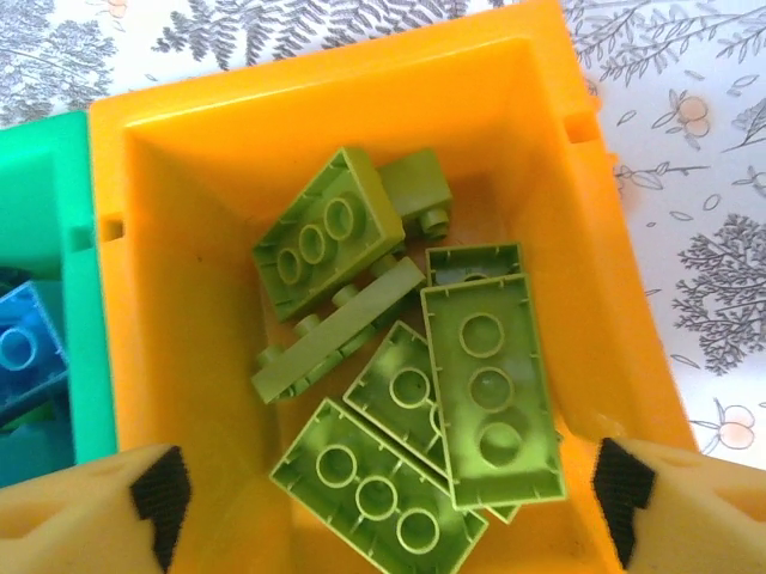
How far forward must the end effector still travel before its fingertips draw level with the lime green legos at [485, 383] (m)? Answer in JSON.
=> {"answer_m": 0.041}
Lateral offset, tool tip to the lime green legos at [485, 383] (m)? Answer in JSON. Count right as positive.
=> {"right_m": 0.028}
